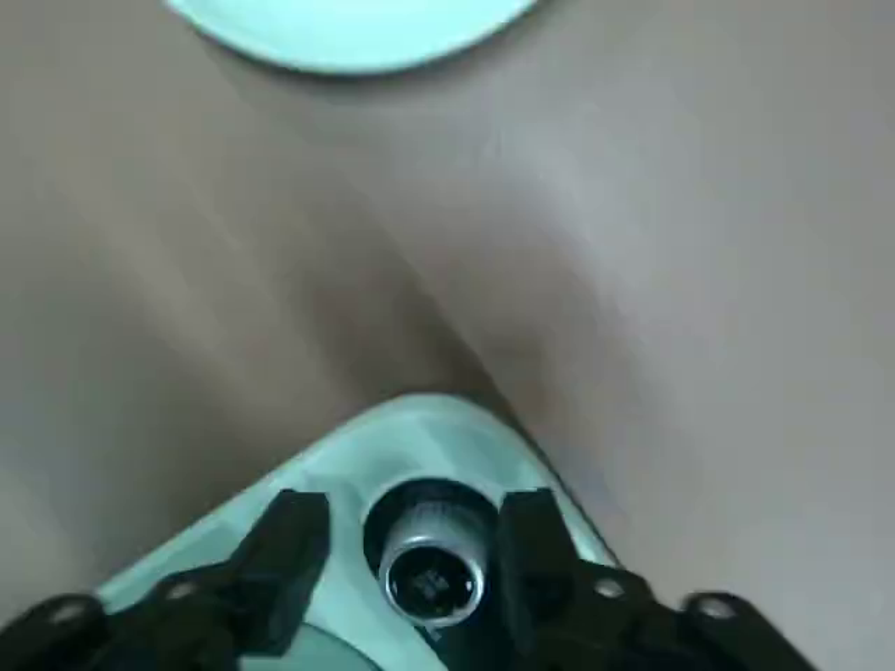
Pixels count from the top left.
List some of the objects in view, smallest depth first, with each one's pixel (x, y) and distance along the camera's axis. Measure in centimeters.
1. silver metal cylinder: [434, 564]; 16.3 cm
2. mint green tray: [403, 439]; 17.8 cm
3. mint green plate: [325, 37]; 18.7 cm

